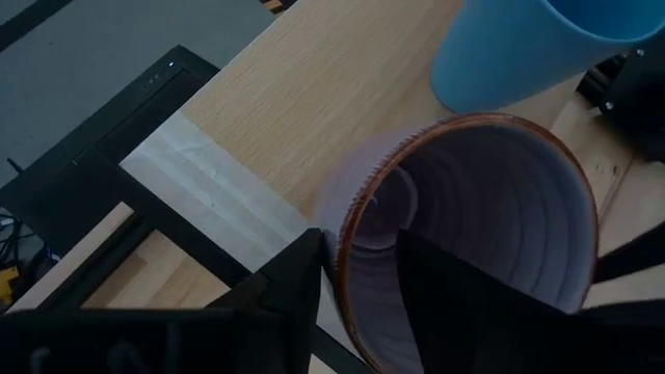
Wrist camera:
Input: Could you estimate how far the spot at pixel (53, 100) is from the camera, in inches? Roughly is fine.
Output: It's roughly 40 in from the lens.
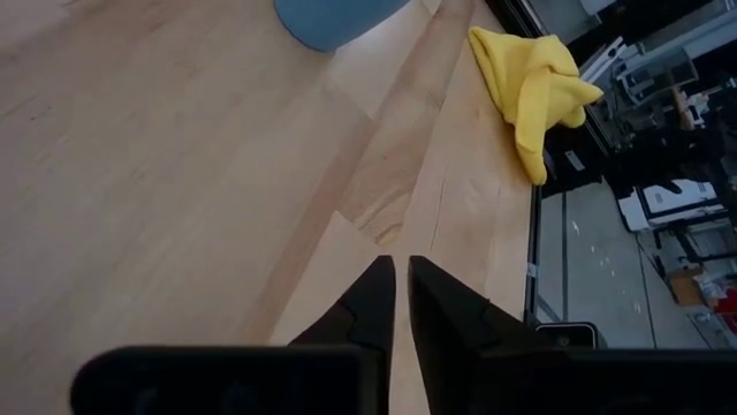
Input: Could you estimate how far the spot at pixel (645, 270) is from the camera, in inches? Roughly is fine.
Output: It's roughly 131 in from the lens.
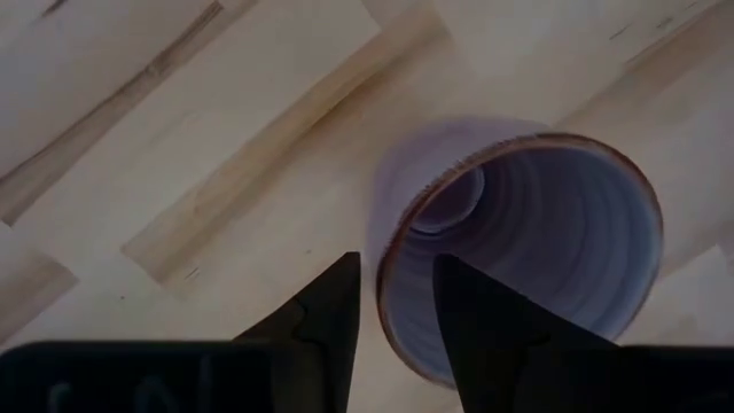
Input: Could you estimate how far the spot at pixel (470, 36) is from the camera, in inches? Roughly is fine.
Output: It's roughly 7 in from the lens.
